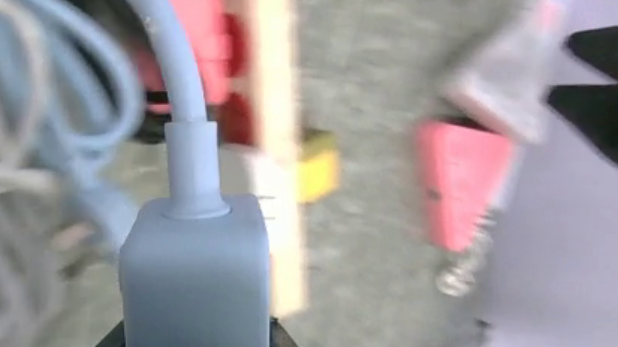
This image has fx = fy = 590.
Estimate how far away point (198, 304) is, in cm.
10.6
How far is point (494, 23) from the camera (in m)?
0.66
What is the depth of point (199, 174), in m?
0.11
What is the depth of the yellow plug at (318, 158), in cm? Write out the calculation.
True size ≈ 5.1 cm
Edge pixels: (318, 130), (318, 199)
Size in the image = 199 − 130 = 69 px
Depth = focal length × true size / size in the image = 590 × 5.1 / 69 = 43.6 cm
